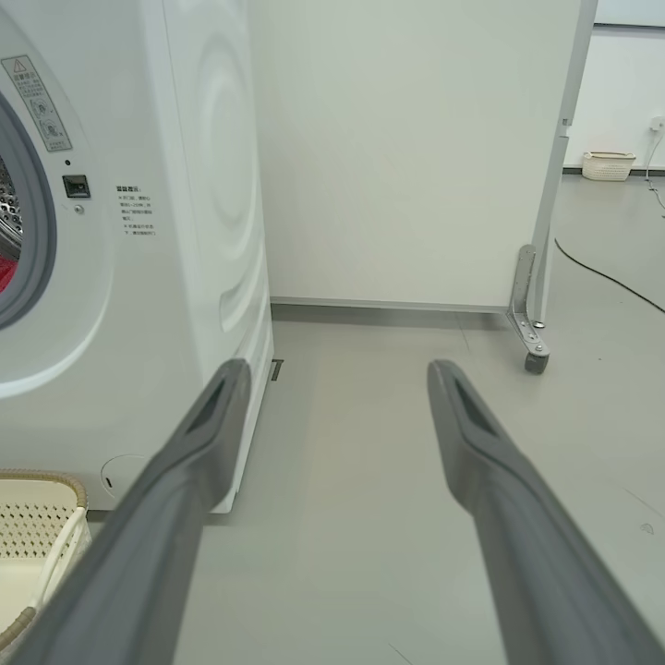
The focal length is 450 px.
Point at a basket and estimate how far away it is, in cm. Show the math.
Position in the image: (606, 164)
Edges: (583, 165), (631, 167)
Apparent size = sqrt((631 - 583)**2 + (167 - 165)**2) = 48 px
True size ~ 31.6 cm
Distance = focal length * true size / apparent size = 450 * 31.6 / 48 = 296.2 cm
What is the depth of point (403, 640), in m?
0.508
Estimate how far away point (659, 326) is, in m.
1.159
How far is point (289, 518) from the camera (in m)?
0.663
